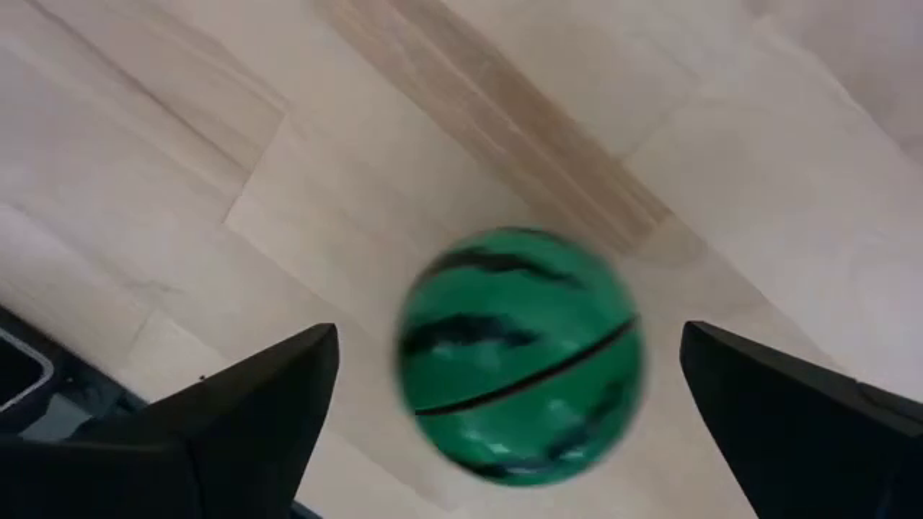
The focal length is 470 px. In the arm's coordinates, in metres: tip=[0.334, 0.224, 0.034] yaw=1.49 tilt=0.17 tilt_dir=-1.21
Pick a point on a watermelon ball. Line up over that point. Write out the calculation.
Watermelon ball: pixel (521, 362)
Where the gripper would land: (508, 340)
Gap right in the picture ~ 0.004 m
Gap up in the picture ~ 0.002 m
Picture right, in the arm's axes = (cos(yaw), sin(yaw)) = (cos(1.49), sin(1.49)) = (0.081, 0.997)
Picture up, in the arm's axes = (-sin(yaw), cos(yaw)) = (-0.997, 0.081)
Move = gap right * picture right + gap up * picture up = 0.004 * (0.081, 0.997) + 0.002 * (-0.997, 0.081) = (-0.002, 0.004) m
Goal = tip + move = (0.334, 0.224) + (-0.002, 0.004) = (0.332, 0.228) m
Length of the move = sqrt((-0.002)**2 + 0.004**2) = 0.004 m
Lined up to begin with (within 0.02 m)? 0.004 < 0.02, so yes
